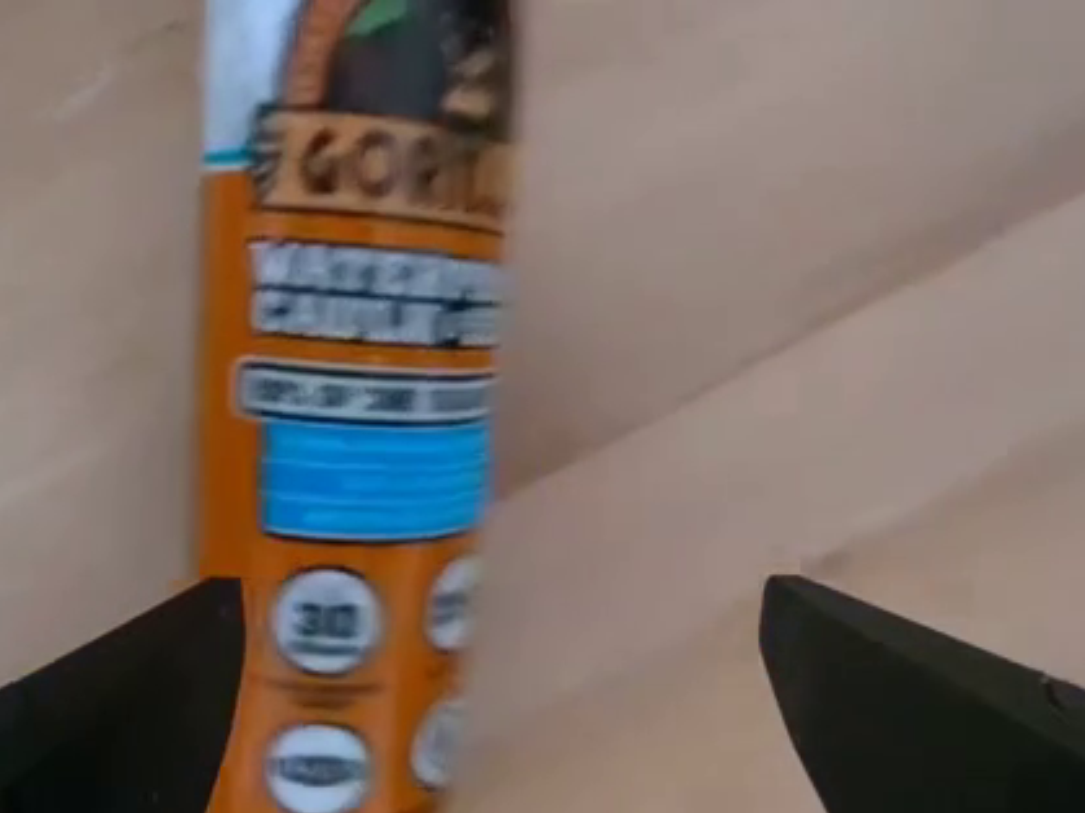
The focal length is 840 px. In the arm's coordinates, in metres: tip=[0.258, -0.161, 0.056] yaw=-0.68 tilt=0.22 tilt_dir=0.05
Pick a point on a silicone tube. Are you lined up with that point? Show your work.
Silicone tube: at (356, 86)
Where the gripper would land: (472, 564)
Offset right in the image ~ -0.018 m
Offset up in the image ~ 0.068 m
Image right, in the arm's axes = (cos(yaw), sin(yaw)) = (cos(-0.68), sin(-0.68)) = (0.778, -0.629)
Image up, in the arm's axes = (-sin(yaw), cos(yaw)) = (0.629, 0.778)
Move = offset right * image right + offset up * image up = -0.018 * (0.778, -0.629) + 0.068 * (0.629, 0.778) = (0.029, 0.064) m
New position = tip + move = (0.258, -0.161) + (0.029, 0.064) = (0.287, -0.097) m
Distance to move = sqrt(0.029**2 + 0.064**2) = 0.070 m
Lined up (within 0.02 m)? 0.070 >= 0.02, so no
